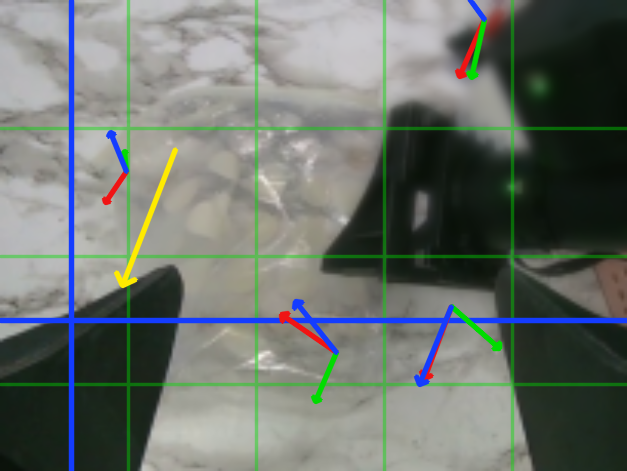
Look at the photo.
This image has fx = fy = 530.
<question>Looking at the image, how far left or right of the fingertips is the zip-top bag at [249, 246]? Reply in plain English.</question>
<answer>Close to 8 cm to the left.</answer>
